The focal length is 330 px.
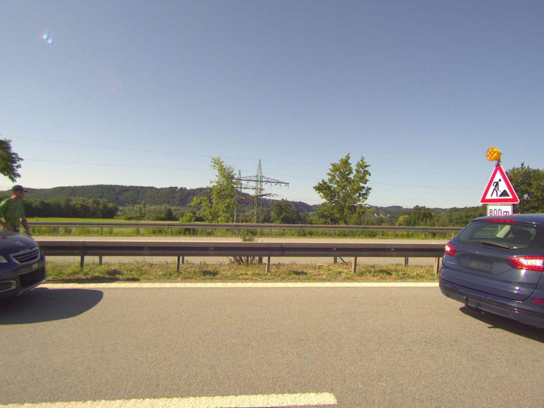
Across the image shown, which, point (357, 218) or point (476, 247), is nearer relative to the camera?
point (476, 247)

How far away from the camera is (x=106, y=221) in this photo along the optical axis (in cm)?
1902

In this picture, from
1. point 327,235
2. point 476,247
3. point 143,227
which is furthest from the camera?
point 143,227

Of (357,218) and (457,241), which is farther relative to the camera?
(357,218)

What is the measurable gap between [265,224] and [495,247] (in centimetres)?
1653

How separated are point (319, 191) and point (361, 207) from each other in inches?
146

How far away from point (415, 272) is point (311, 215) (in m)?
22.2

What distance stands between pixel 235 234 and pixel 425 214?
1491 cm

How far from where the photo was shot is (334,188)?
2782cm

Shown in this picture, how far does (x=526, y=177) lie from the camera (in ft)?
115

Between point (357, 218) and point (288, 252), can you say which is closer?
point (288, 252)

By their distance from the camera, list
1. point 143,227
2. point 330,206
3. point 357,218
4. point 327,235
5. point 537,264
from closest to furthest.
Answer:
point 537,264 → point 327,235 → point 143,227 → point 357,218 → point 330,206

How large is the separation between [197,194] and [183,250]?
18217mm

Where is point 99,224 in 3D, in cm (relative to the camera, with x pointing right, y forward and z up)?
(-1001, 1890, -112)

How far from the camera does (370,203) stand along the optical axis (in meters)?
28.9

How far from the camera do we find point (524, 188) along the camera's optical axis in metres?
34.7

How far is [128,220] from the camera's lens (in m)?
19.2

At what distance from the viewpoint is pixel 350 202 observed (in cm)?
2814

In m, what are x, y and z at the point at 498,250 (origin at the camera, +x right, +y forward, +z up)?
(2.78, 4.27, -0.56)

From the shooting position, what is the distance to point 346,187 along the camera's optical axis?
3013cm

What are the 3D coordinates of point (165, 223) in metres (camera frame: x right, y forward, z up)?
(-6.32, 19.47, -1.11)

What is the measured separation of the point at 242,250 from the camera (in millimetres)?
6973

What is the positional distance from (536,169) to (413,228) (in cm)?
2193
